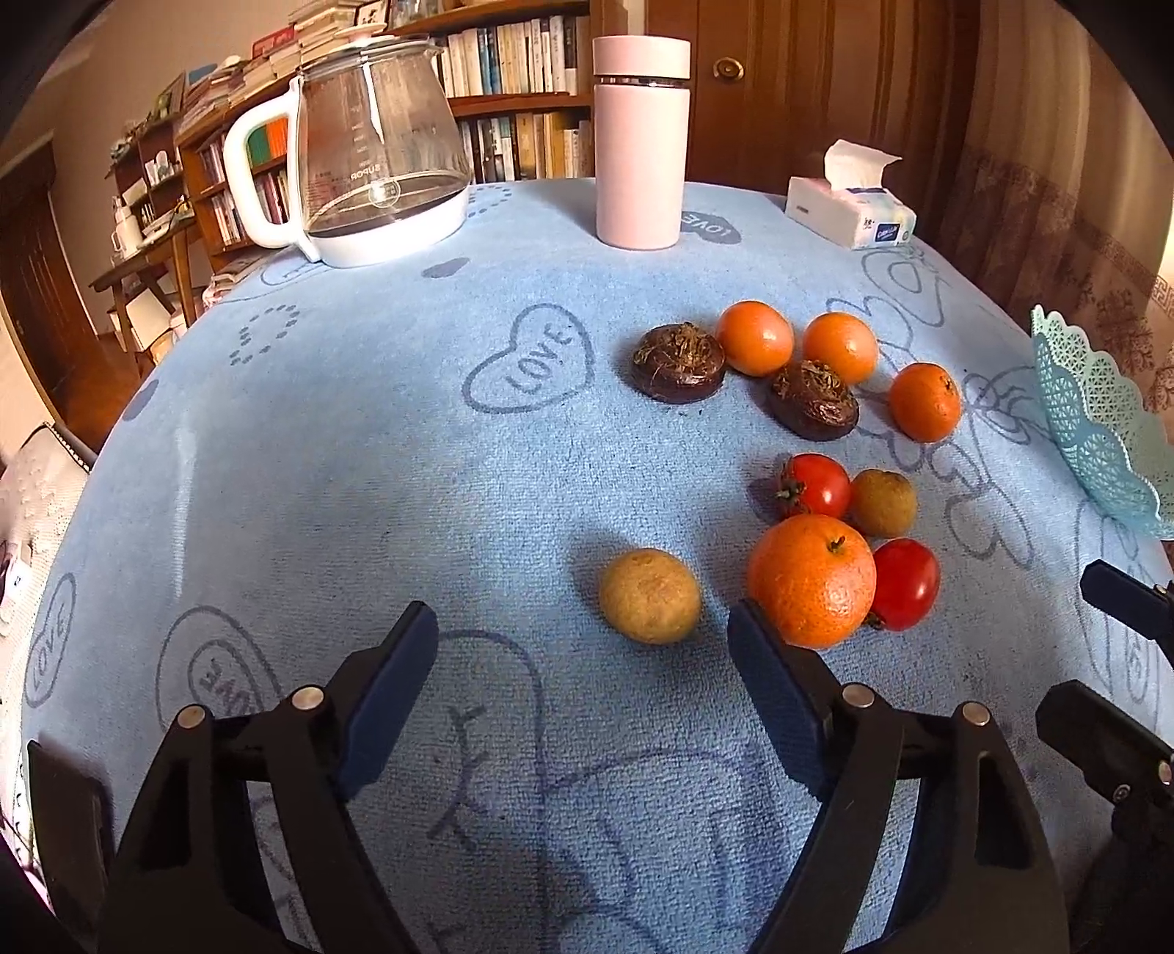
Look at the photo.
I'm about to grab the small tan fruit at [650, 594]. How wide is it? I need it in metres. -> 0.027 metres.
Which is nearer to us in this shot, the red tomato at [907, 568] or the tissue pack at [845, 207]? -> The red tomato.
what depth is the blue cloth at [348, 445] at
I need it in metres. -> 0.169 metres.
